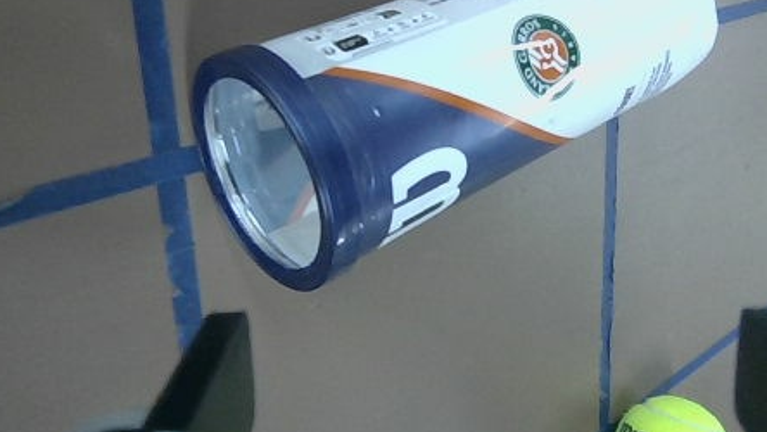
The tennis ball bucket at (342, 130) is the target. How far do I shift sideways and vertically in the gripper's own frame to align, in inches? It's 1.5 in to the left and 0.9 in up.
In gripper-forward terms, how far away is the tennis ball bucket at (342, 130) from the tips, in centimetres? Close to 6.6 cm.
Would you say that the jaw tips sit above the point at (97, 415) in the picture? Yes.
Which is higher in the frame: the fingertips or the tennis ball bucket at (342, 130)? The tennis ball bucket at (342, 130) is higher in the frame.
